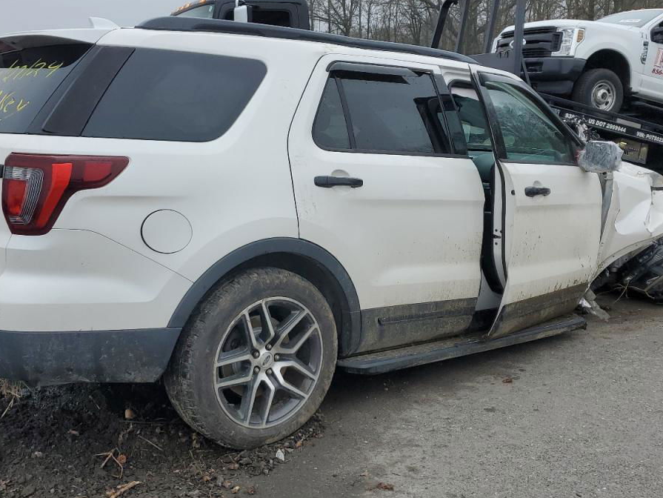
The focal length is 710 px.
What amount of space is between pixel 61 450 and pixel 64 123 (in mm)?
1565

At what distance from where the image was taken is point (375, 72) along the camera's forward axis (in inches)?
152

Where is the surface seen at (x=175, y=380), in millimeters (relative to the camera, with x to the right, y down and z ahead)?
(-689, 582, 3091)

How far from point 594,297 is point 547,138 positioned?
1.52 meters

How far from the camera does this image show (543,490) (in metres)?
3.14

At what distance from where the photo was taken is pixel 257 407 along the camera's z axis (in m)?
3.41

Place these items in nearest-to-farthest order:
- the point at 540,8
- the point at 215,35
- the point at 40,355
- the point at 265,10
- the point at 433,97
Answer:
the point at 40,355
the point at 215,35
the point at 433,97
the point at 265,10
the point at 540,8

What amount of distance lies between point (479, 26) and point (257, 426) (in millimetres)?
23783

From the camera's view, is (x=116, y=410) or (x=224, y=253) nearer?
(x=224, y=253)

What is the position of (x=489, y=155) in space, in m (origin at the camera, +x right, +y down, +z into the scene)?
(1.00, -0.59, 4.60)

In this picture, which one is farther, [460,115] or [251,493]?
[460,115]

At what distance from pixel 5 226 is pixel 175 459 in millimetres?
1322

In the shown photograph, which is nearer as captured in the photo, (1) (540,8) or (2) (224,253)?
(2) (224,253)

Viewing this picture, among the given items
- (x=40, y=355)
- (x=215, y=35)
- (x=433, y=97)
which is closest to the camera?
(x=40, y=355)

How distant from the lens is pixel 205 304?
309 centimetres

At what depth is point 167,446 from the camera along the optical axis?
11.0 feet

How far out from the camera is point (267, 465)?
3.27 m

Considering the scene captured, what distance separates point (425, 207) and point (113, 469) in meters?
2.08

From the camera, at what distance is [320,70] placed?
140 inches

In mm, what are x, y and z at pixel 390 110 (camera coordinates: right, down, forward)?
(316, -758, 3890)

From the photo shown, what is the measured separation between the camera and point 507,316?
4.47m

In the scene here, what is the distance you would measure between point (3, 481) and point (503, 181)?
3.12m

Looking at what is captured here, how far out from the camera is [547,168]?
4640mm
